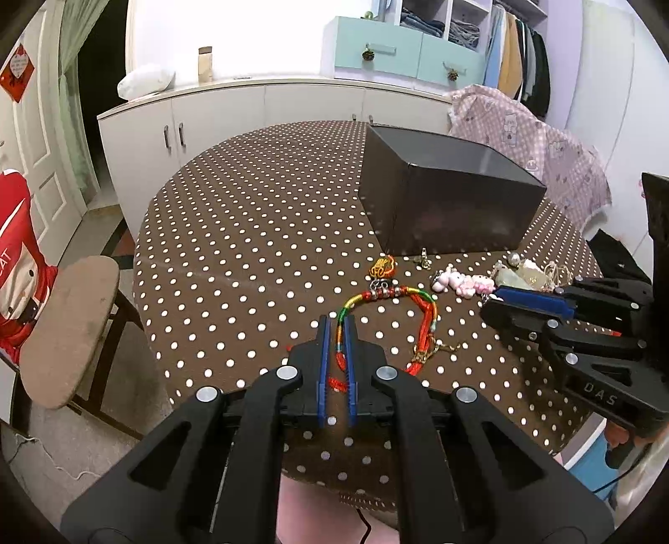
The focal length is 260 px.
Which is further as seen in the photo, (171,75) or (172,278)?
(171,75)

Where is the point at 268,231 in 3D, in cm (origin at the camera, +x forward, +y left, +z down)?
(18.4, 4.9, -2.0)

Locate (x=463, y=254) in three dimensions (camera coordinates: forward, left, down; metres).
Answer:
(0.187, -0.100, -0.004)

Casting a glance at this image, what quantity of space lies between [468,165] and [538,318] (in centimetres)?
10.6

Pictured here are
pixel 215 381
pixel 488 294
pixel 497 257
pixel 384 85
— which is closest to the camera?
pixel 215 381

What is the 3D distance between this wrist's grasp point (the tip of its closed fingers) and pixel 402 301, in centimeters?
4.3

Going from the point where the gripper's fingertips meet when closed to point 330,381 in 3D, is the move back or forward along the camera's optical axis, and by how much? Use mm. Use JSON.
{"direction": "back", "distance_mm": 22}

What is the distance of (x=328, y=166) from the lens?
0.28 m

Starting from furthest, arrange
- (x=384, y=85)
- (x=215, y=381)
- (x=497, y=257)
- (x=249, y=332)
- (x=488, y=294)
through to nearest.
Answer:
(x=384, y=85), (x=497, y=257), (x=488, y=294), (x=249, y=332), (x=215, y=381)

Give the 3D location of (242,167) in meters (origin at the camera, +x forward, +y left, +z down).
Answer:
(0.267, 0.106, -0.103)

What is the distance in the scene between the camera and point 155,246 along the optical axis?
6.36 inches

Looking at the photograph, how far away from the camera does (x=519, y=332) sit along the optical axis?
0.11 m

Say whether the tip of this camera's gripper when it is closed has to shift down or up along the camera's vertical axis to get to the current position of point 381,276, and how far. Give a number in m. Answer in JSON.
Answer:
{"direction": "up", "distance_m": 0.024}

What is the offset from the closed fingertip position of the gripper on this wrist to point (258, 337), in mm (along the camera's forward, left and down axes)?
(-9, 39, 4)

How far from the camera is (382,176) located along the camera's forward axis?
0.17 meters

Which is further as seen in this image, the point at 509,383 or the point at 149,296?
the point at 149,296

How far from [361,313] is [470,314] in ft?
0.23

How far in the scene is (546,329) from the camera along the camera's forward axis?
0.10m

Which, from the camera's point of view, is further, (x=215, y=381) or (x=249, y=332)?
(x=249, y=332)

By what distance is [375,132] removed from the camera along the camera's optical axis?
0.18 m

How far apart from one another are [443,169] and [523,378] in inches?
5.22

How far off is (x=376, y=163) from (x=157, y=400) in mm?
925

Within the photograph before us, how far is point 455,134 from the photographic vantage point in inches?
37.78

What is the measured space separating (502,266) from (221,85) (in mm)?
994

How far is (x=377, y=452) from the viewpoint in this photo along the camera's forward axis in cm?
8.5

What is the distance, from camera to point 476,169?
0.15m

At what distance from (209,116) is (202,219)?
85.4cm
